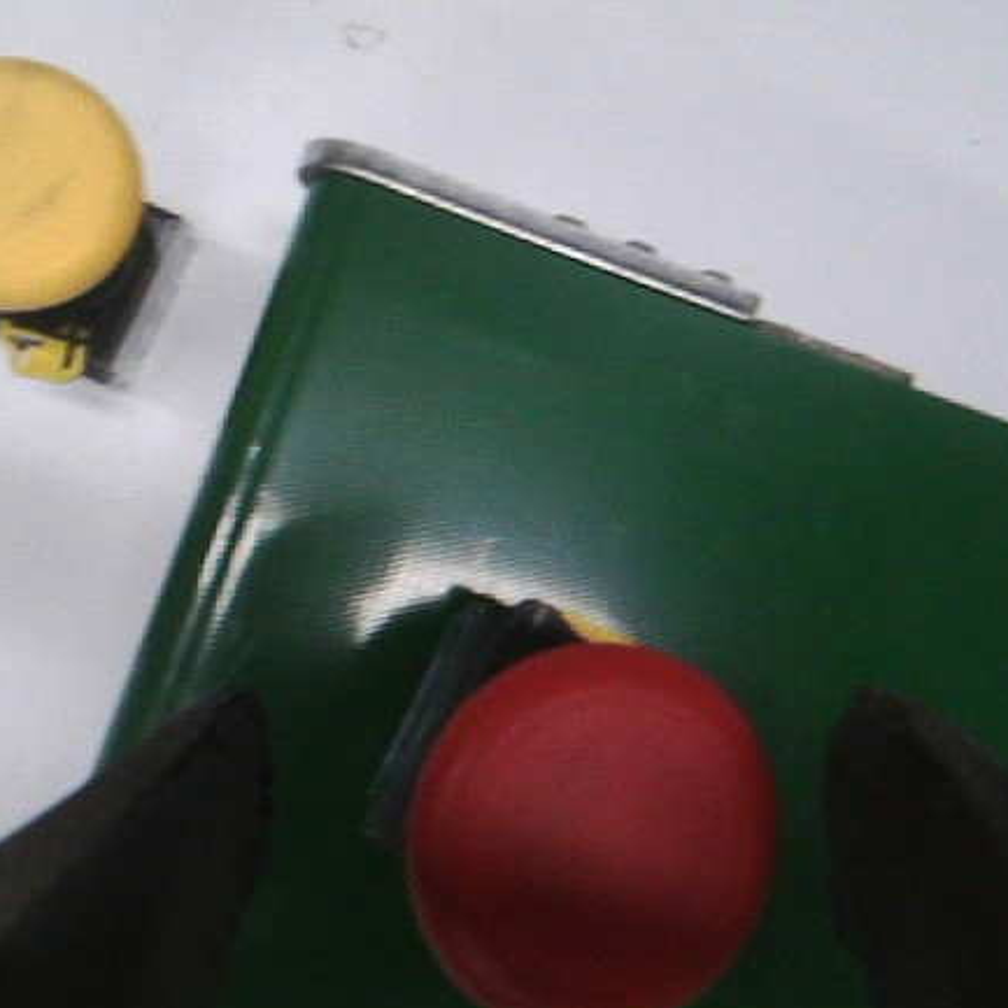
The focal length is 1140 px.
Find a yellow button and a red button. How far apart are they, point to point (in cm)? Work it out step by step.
Yellow button: at (5, 164), depth ≈ 17.2 cm
Red button: at (594, 815), depth ≈ 11.2 cm
Difference in the image plane ≈ 11.8 cm
Depth difference = 17.2 − 11.2 = 6.0 cm
Distance = √(difference in the image plane² + depth difference²) = √(11.8² + 6.0²) = 13.2 cm
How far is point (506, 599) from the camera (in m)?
0.188
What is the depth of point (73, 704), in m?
0.238
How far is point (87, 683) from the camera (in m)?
0.239
